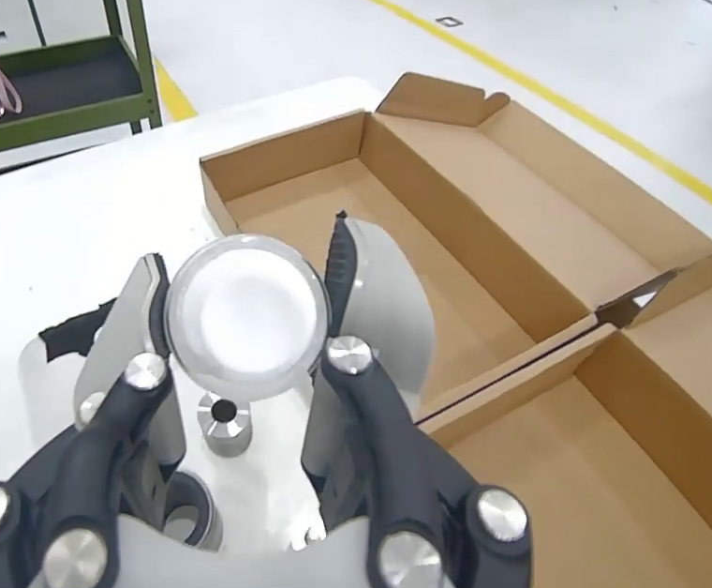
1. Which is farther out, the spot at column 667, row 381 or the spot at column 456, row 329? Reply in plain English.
For the spot at column 667, row 381 versus the spot at column 456, row 329, the deeper object is the spot at column 456, row 329.
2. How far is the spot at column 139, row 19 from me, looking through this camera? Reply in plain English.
The distance between the camera and the spot at column 139, row 19 comes out to 0.740 meters.
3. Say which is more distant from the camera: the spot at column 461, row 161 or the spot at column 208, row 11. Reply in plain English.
Between the spot at column 461, row 161 and the spot at column 208, row 11, the object deeper in the scene is the spot at column 208, row 11.
